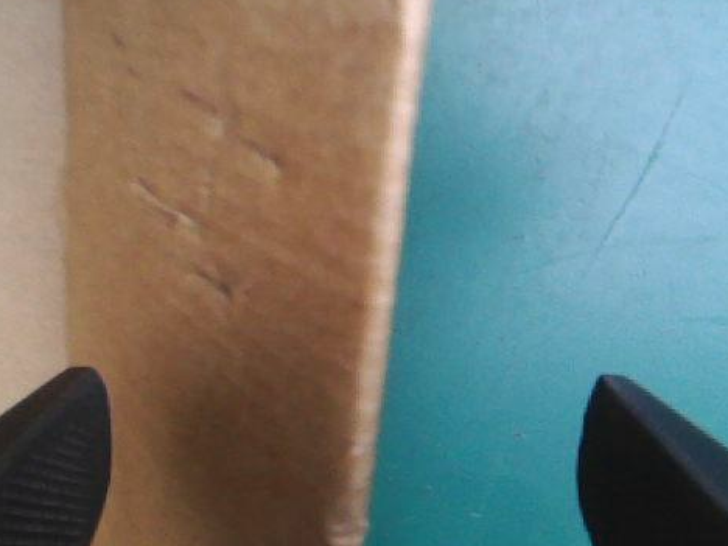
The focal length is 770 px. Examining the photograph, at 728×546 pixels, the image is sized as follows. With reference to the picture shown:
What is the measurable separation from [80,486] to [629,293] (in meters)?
0.139

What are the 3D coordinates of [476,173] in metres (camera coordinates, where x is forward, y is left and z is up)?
(0.188, -0.028, 0.024)

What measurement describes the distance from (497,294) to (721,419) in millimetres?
67

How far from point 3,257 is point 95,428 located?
9.7cm

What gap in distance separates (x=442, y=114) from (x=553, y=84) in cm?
2.6

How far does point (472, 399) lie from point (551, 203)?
0.056 meters

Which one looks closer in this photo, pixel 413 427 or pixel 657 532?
pixel 657 532

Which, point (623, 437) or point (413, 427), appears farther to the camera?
point (413, 427)

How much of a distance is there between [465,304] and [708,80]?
78mm

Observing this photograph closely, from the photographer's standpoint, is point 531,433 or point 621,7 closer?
point 621,7

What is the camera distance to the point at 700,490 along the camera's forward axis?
0.295 feet

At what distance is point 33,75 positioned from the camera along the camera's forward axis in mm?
179

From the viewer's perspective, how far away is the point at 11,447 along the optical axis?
9.2cm

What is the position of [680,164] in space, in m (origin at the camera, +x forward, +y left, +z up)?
(0.186, -0.075, 0.026)

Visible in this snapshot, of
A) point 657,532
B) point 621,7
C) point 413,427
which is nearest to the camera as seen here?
point 657,532

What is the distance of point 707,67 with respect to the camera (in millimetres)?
179

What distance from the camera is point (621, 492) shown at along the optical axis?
10.9cm

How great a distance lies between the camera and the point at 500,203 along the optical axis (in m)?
0.190

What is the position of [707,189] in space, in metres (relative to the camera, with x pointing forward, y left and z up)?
(0.188, -0.082, 0.020)

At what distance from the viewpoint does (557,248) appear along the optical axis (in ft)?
0.633

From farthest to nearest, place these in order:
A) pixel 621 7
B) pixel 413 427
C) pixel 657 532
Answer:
1. pixel 413 427
2. pixel 621 7
3. pixel 657 532

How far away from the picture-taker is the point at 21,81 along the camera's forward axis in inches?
7.05

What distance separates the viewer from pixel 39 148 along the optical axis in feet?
0.603
